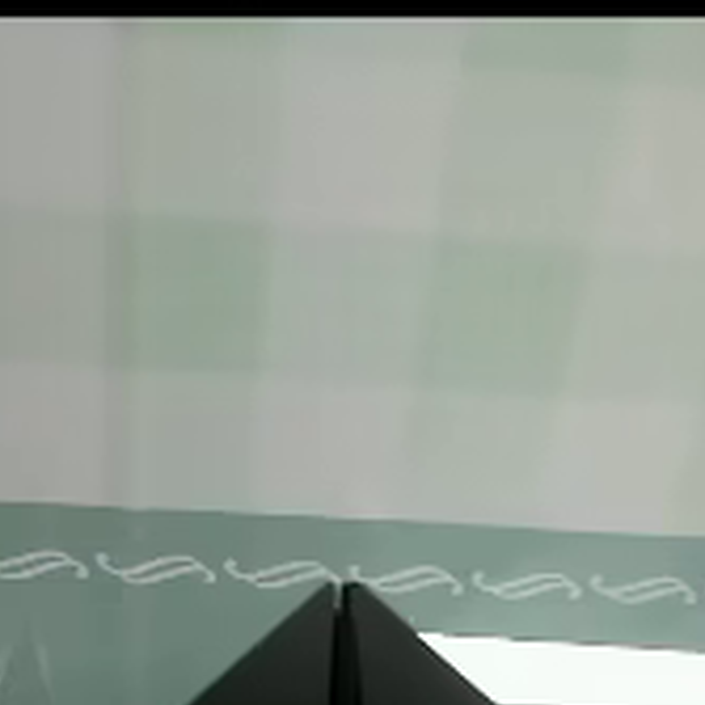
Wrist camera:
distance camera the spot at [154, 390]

0.261 meters

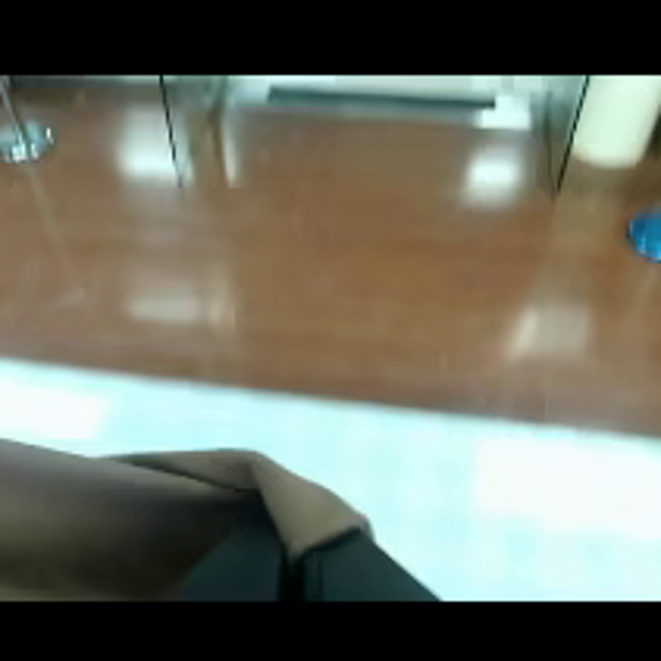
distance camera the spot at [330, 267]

1.032 meters

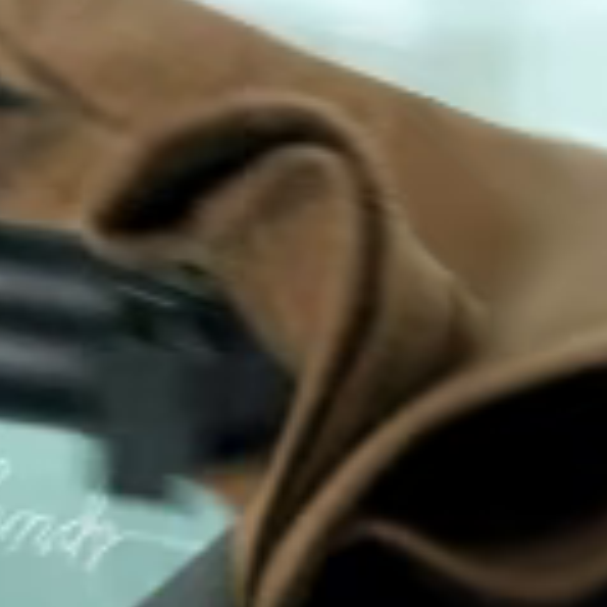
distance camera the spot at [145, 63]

0.505 meters

